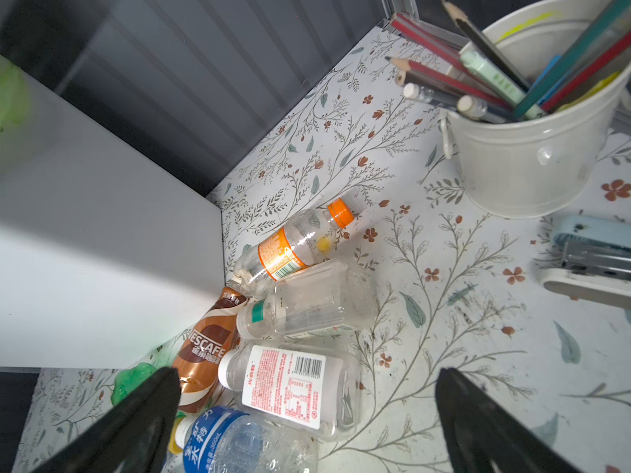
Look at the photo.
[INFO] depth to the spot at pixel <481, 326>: 22.2 centimetres
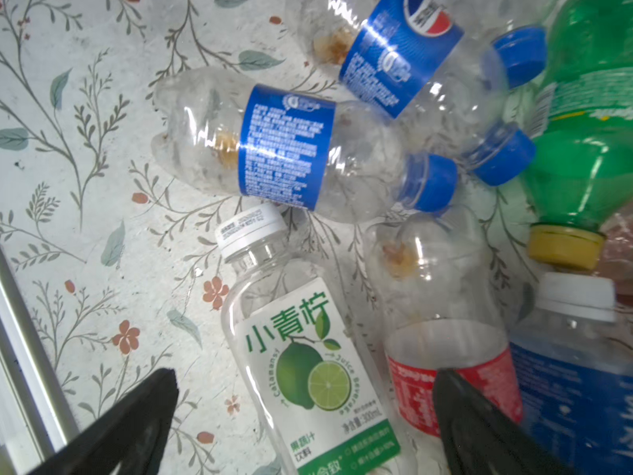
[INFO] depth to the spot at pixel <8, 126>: 17.0 centimetres
